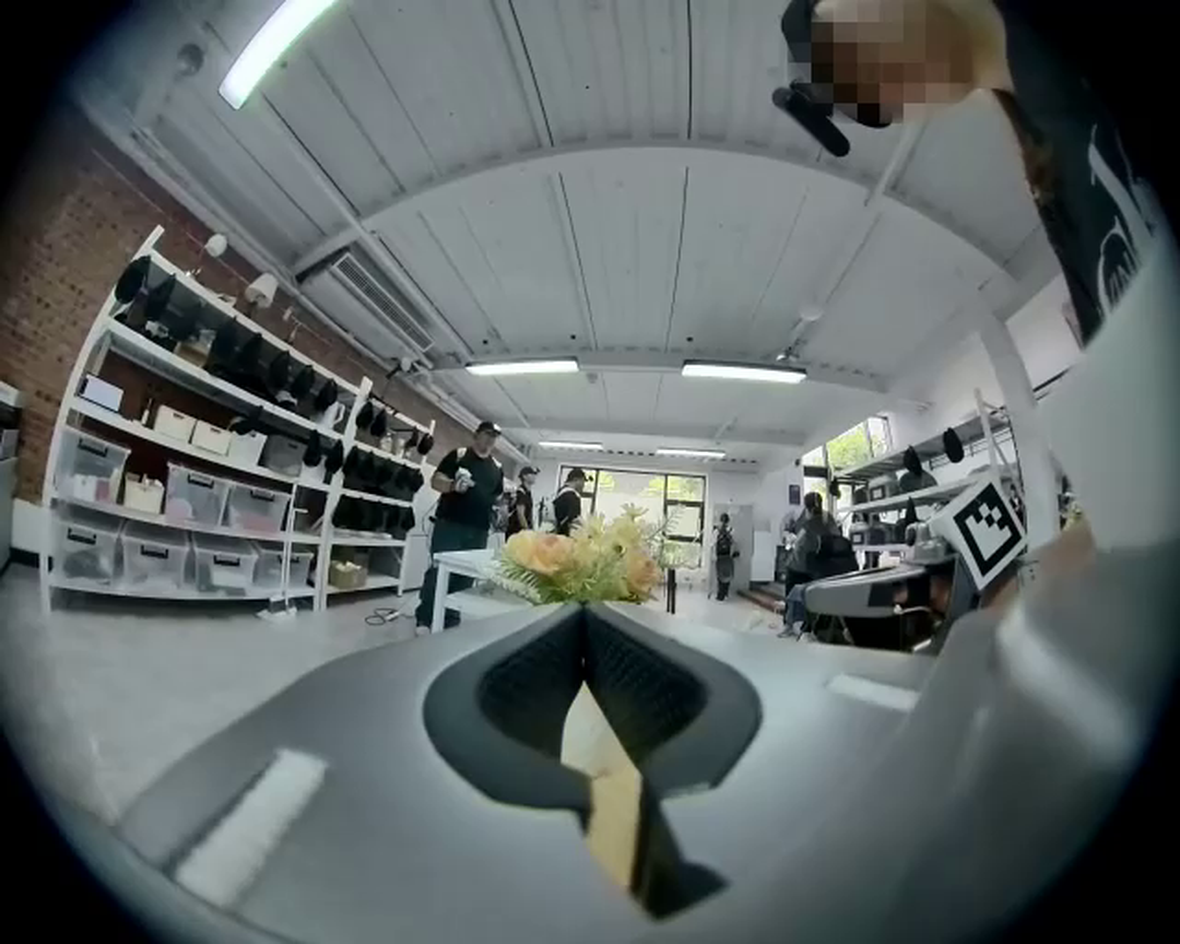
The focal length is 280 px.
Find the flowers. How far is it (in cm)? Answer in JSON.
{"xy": [576, 552], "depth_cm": 24.2}
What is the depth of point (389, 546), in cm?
278.2
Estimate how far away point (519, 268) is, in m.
2.003
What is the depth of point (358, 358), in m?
2.464
